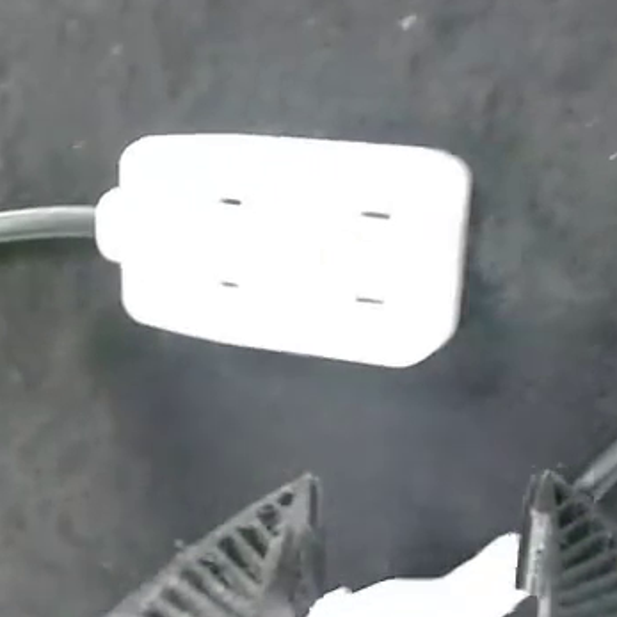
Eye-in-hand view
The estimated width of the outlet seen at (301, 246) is 3.0 cm.
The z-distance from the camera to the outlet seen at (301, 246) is 11.4 cm.
